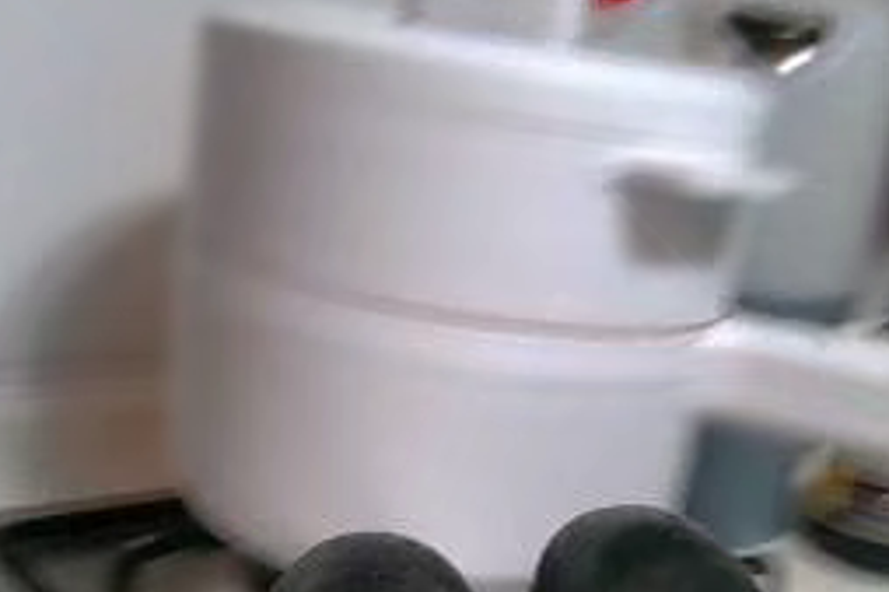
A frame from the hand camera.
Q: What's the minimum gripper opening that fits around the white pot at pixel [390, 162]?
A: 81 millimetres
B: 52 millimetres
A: A
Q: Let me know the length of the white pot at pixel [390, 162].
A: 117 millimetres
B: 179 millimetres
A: B
